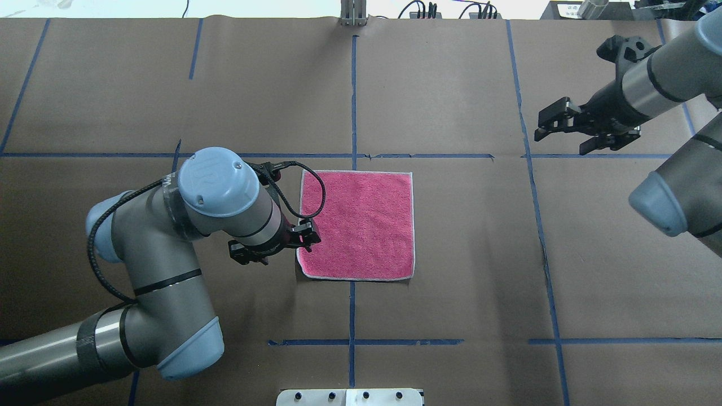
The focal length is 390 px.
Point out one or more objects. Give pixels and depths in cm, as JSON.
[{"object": "aluminium frame post", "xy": [353, 12], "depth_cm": 98.9}, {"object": "metal cylinder weight", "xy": [589, 9], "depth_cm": 107.9}]
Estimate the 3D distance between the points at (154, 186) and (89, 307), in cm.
48.8
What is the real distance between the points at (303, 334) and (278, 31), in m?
0.752
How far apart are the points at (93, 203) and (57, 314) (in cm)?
23.3
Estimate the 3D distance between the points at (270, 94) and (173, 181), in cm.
55.5
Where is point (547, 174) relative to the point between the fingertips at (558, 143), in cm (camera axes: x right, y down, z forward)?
6.4, 4.3, 17.8
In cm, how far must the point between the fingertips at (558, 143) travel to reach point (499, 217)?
20.7
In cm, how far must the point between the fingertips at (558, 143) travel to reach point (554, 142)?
23.0
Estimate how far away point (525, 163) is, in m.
0.894
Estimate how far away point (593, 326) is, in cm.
77.0
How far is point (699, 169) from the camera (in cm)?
46.3
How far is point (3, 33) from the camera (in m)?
1.018
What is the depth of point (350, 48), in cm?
100.4
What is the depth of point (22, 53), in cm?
98.4
